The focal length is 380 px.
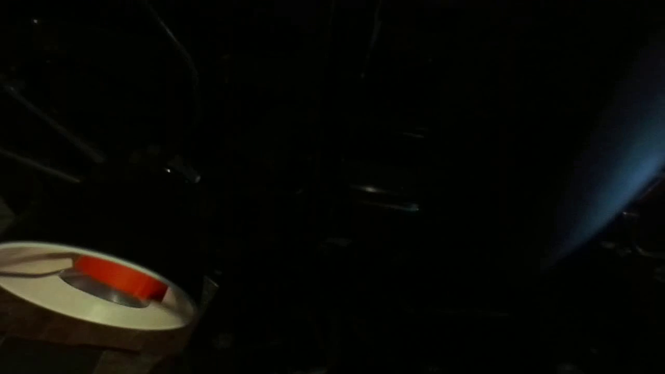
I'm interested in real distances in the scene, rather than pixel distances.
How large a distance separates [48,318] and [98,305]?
8.91 inches

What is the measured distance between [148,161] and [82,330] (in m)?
0.275

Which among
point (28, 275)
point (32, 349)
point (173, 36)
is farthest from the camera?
point (32, 349)

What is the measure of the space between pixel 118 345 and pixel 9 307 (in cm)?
13.5

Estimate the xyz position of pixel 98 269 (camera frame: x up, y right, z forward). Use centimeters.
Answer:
(-4.3, -12.6, 20.3)

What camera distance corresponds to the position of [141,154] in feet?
0.818

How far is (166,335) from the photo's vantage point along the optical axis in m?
0.408

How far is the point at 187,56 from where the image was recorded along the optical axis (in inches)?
7.29

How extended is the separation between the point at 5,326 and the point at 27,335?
1.08 inches

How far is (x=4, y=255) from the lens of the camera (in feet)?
0.668

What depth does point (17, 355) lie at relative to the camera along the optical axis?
39.3 centimetres

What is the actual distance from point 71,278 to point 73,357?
8.71 inches

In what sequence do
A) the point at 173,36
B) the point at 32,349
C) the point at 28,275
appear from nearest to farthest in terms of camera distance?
the point at 173,36 < the point at 28,275 < the point at 32,349

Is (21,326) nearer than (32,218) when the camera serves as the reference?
No

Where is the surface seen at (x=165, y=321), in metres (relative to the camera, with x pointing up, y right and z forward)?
(-0.088, -0.112, 0.253)

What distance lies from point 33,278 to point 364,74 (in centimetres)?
23.1

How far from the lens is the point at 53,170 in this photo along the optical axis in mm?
249

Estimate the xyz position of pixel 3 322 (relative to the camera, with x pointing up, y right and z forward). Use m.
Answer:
(-0.143, -0.355, 0.409)

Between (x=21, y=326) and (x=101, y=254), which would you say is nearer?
(x=101, y=254)

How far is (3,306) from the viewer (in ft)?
1.371

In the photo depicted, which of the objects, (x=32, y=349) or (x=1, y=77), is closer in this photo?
(x=1, y=77)

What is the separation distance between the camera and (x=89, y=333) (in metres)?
0.406

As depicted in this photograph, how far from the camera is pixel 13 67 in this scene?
0.202 m
